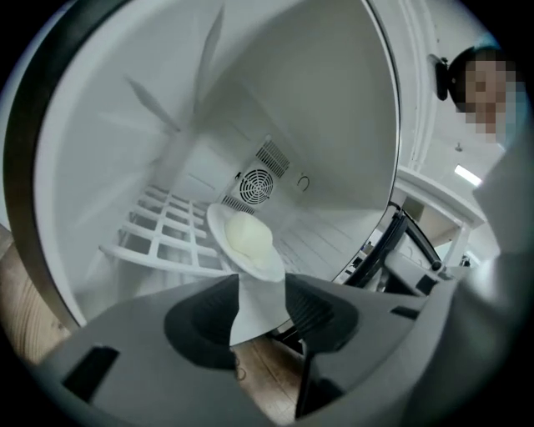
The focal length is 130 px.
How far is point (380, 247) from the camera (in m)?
0.22
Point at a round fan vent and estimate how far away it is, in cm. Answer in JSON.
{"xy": [256, 184], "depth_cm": 25.7}
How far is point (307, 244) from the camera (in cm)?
32.9
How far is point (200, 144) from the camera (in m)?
0.18
